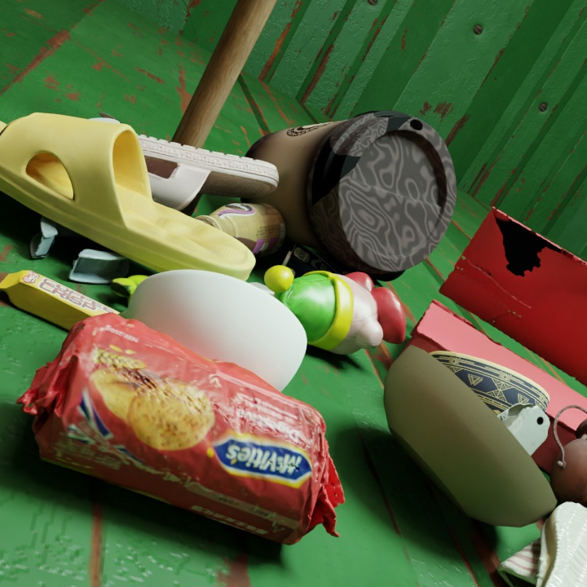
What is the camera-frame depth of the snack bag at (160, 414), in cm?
39.5
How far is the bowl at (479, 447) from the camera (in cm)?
53.9
